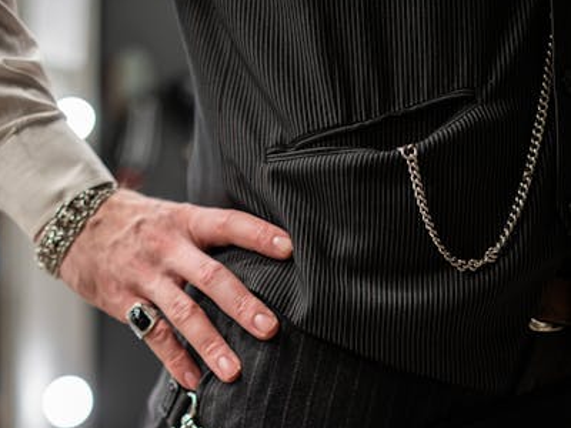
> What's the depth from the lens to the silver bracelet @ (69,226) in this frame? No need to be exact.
That's 137 centimeters.
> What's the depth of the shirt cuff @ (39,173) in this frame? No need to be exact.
That's 138 centimeters.
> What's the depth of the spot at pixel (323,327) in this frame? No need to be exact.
That's 125 centimeters.
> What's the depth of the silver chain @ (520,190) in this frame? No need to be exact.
That's 126 centimeters.
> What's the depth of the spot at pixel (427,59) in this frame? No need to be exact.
That's 124 centimeters.
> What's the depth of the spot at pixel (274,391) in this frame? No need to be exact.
That's 127 centimeters.
